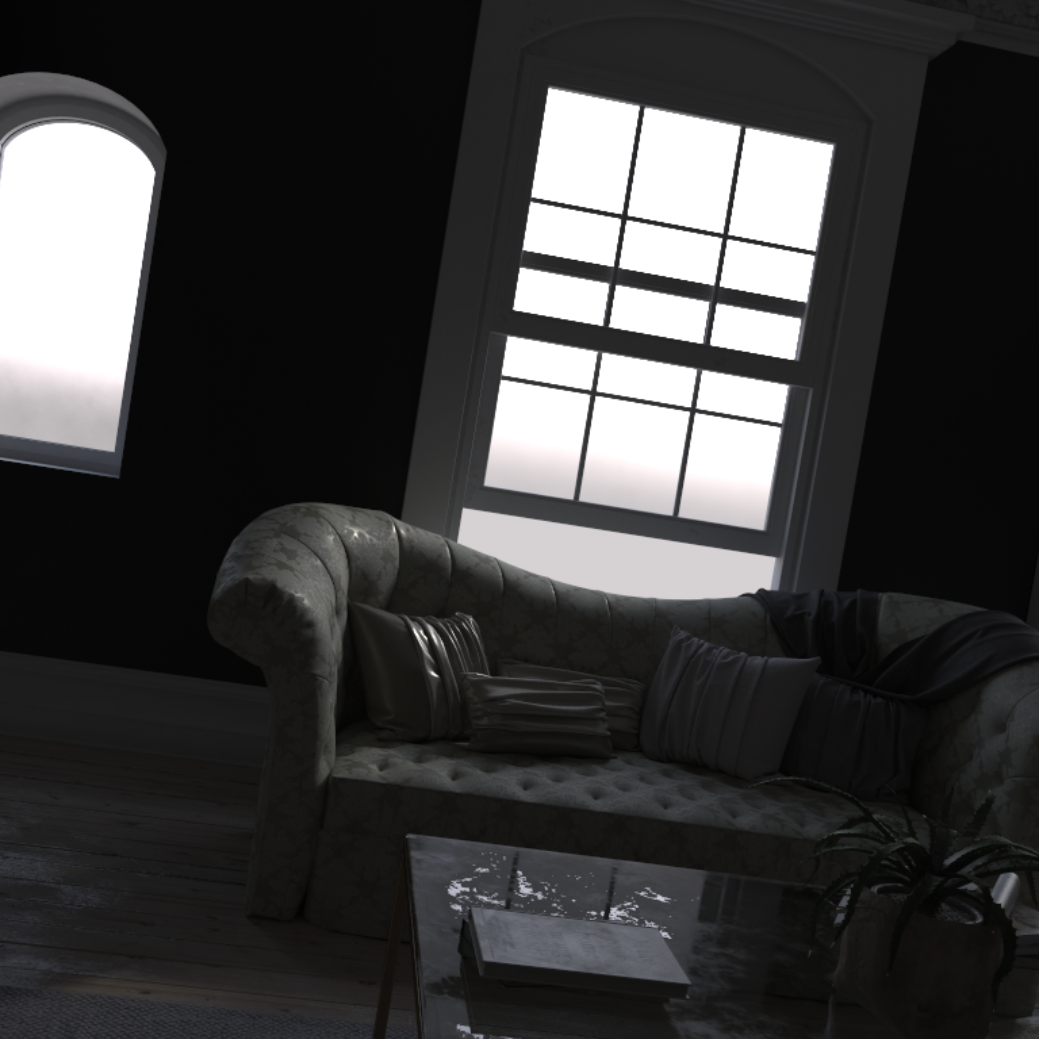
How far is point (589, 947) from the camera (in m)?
1.801
